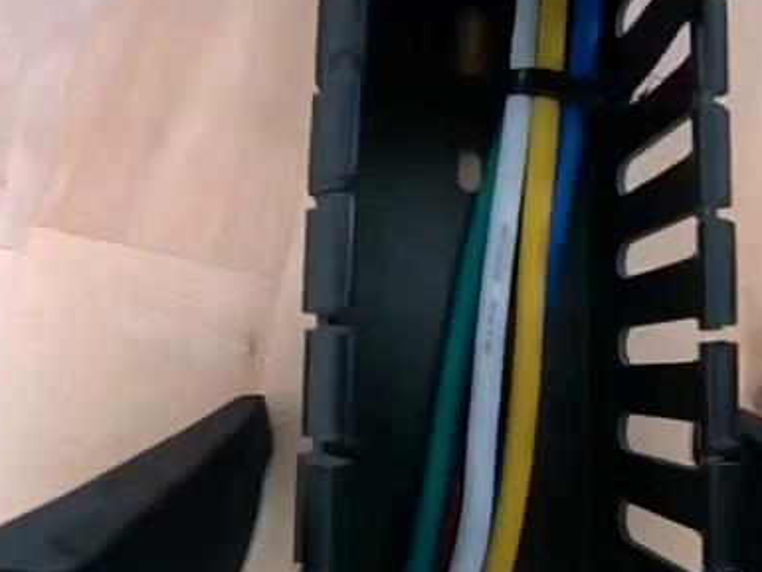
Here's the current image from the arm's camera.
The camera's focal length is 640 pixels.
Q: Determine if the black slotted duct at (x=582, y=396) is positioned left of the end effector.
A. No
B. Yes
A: A
